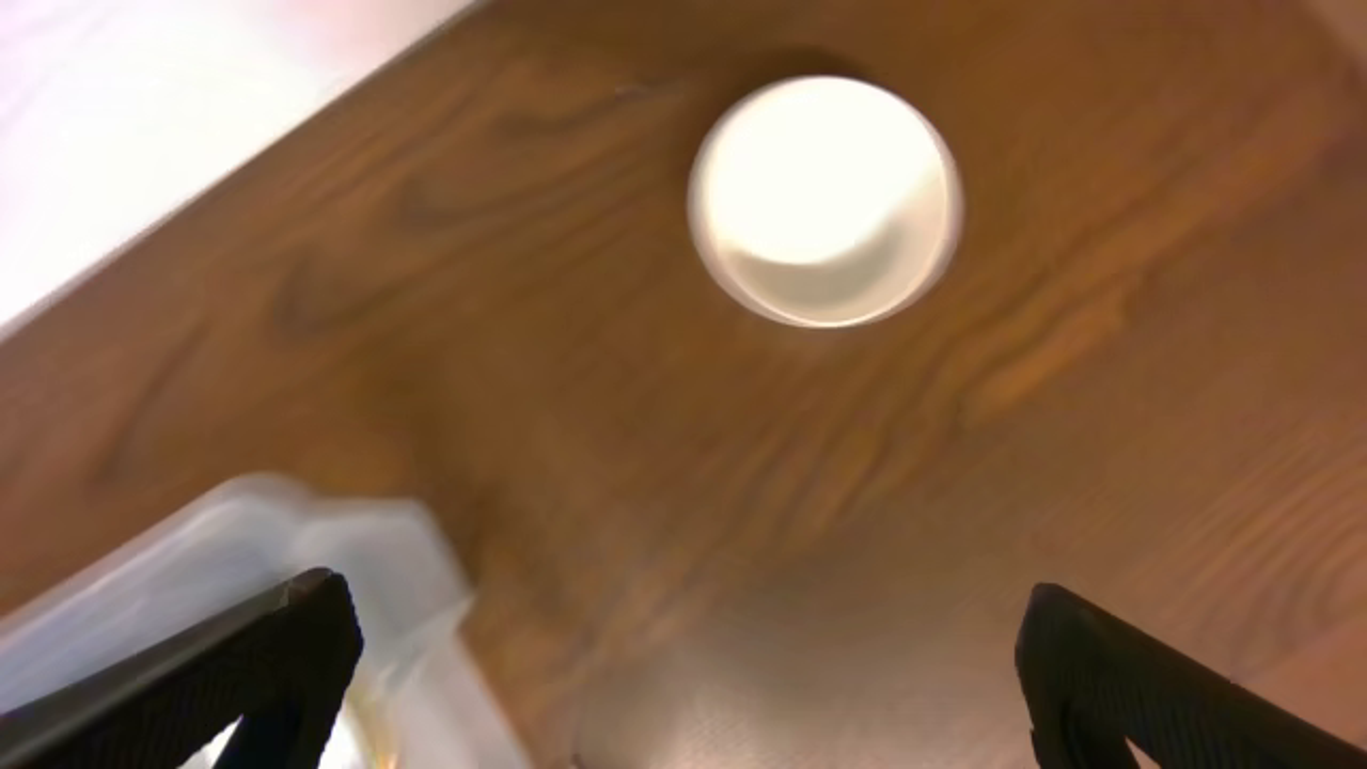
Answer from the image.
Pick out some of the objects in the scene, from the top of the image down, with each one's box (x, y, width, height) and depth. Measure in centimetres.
white bowl: [688, 77, 273, 250]; 36.6 cm
clear plastic container: [0, 476, 528, 293]; 37.0 cm

